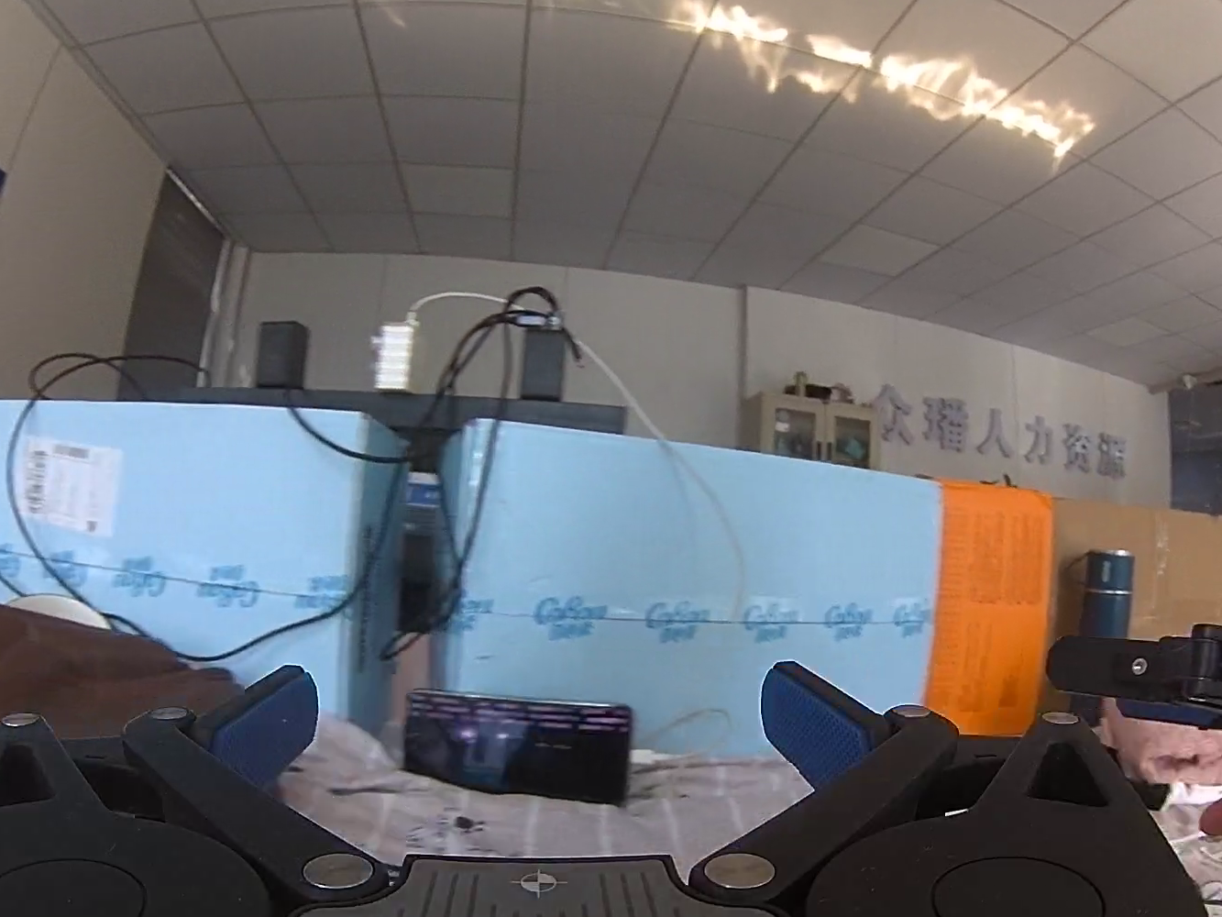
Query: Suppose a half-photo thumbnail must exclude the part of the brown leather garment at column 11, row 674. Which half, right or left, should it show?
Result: Right.
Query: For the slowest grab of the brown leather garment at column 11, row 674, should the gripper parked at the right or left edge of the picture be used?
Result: Right.
